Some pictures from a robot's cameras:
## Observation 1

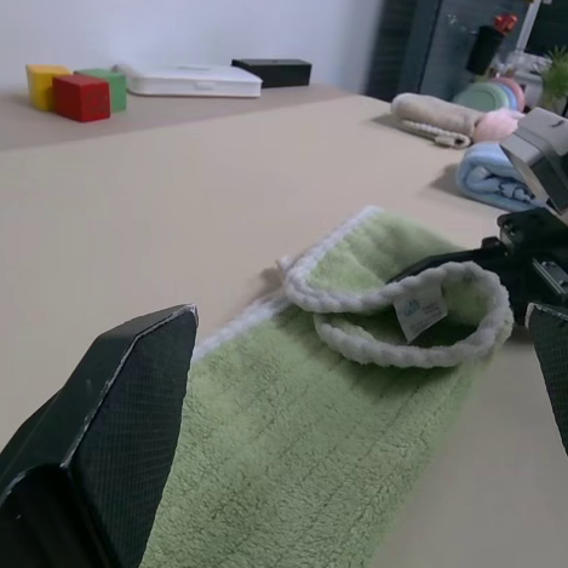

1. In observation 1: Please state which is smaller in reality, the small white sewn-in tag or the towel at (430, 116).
The small white sewn-in tag.
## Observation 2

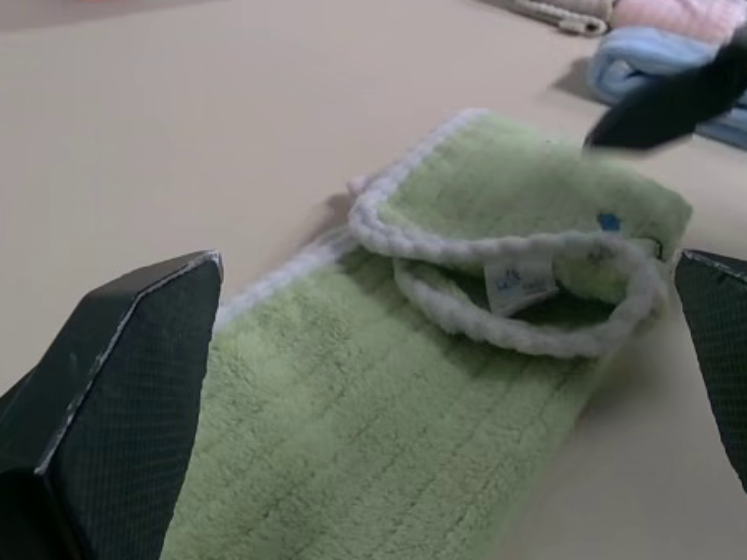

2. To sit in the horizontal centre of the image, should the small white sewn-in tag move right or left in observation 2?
Left.
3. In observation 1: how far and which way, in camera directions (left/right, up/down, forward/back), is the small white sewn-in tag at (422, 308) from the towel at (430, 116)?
Left 4.4 inches, down 10.2 inches, back 18.1 inches.
